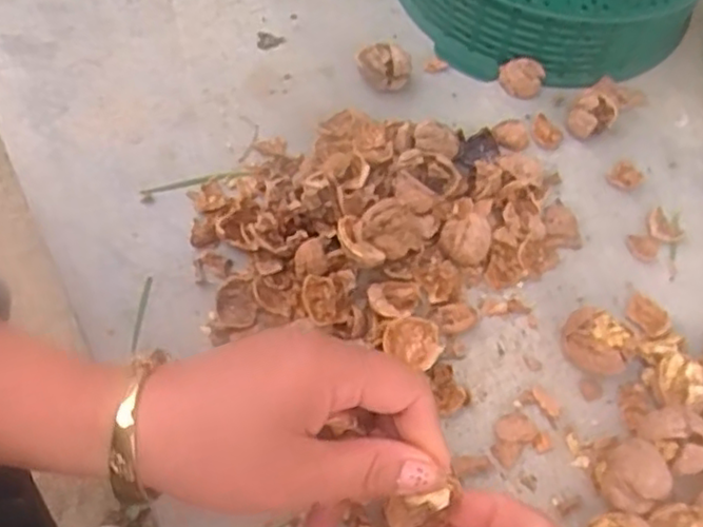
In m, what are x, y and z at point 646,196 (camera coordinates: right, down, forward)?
(0.194, -0.044, 0.477)

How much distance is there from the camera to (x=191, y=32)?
52.7cm

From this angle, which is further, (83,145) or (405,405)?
(83,145)

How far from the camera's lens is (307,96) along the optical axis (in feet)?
1.66

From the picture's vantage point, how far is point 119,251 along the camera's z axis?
43.5cm

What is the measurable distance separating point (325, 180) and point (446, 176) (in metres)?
0.07

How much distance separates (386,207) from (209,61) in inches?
7.51

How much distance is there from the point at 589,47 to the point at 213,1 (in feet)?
0.90

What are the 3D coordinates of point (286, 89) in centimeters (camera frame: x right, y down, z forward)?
(-4.6, -12.3, 51.1)

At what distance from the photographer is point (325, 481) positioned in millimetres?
264

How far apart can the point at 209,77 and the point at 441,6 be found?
0.17 metres

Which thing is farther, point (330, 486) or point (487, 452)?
point (487, 452)

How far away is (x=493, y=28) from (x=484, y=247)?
6.76 inches

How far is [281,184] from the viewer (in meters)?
0.45

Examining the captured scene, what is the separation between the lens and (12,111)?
0.47 metres

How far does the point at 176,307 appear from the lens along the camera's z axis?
426 millimetres

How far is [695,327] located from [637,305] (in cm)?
3.6

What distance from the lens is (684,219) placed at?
18.63 inches

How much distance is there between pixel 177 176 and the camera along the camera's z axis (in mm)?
463

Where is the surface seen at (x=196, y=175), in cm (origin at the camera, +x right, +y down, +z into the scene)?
(-10.0, -5.7, 46.5)

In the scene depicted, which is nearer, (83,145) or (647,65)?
(83,145)

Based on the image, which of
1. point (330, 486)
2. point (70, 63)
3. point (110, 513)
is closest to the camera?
point (330, 486)

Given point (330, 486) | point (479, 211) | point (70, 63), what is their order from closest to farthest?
1. point (330, 486)
2. point (479, 211)
3. point (70, 63)
